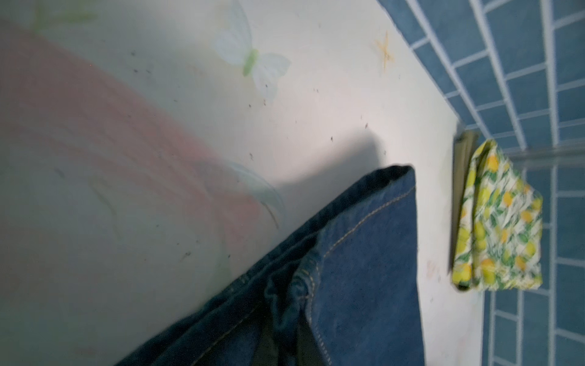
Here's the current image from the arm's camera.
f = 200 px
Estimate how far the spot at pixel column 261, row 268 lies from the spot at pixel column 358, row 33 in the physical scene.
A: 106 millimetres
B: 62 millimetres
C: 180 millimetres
C: 180 millimetres
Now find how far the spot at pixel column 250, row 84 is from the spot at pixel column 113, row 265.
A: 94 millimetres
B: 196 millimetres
A: 94 millimetres
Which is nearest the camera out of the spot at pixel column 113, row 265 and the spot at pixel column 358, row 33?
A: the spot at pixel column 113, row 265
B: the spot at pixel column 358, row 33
A: the spot at pixel column 113, row 265
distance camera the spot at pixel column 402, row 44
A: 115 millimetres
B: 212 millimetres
B: 212 millimetres
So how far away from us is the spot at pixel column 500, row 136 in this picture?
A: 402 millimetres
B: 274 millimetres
A: 402 millimetres
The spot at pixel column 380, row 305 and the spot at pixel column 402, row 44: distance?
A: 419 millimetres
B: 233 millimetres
B: 233 millimetres
